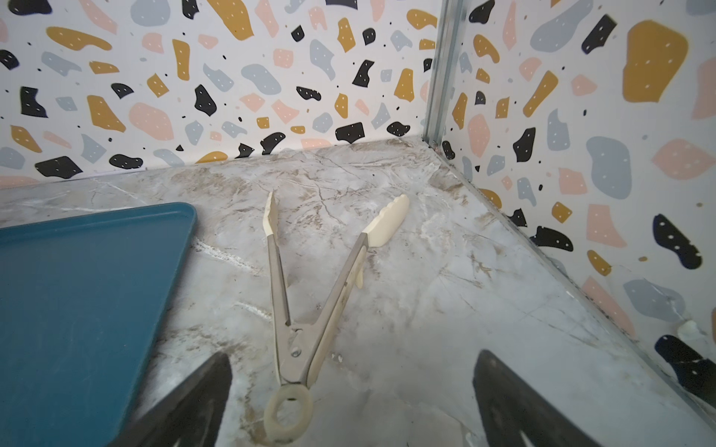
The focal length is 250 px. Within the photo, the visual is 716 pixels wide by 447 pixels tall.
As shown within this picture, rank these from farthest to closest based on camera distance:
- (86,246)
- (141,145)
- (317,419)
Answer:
1. (141,145)
2. (86,246)
3. (317,419)

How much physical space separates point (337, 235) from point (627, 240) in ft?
0.898

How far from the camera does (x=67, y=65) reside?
1.124 ft

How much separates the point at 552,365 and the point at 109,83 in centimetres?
60.5

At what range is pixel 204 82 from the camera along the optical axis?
387mm

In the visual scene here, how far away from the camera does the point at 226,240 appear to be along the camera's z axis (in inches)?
11.29

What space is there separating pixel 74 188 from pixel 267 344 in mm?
412

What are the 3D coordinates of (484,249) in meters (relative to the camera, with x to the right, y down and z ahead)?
(0.140, 0.027, 0.266)

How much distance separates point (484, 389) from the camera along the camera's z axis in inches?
3.68

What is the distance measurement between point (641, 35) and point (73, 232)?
584mm

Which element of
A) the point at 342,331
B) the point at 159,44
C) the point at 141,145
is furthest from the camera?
the point at 141,145

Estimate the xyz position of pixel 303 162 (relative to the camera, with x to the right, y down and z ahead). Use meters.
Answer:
(-0.081, -0.091, 0.412)

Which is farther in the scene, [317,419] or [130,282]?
[130,282]

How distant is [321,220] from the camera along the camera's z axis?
307 millimetres

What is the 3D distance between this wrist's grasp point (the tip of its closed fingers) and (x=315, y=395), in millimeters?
103

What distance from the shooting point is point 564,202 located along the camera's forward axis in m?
0.281

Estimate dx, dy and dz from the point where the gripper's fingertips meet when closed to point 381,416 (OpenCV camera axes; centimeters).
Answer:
(1.8, 6.8, 6.8)

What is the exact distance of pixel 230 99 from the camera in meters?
0.408

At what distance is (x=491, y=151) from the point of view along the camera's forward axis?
0.376m

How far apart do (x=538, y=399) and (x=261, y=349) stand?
183mm

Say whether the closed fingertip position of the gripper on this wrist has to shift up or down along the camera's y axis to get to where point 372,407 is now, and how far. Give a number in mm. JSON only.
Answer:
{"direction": "down", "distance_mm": 65}

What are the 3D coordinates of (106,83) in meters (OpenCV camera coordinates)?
(-0.359, -0.188, 0.364)

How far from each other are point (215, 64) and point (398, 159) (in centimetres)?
30.9

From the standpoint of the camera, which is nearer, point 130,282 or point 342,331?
point 342,331

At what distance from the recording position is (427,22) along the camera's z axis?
39.6 cm

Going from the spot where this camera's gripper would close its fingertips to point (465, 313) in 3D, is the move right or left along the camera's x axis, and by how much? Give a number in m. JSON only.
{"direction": "right", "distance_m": 0.096}
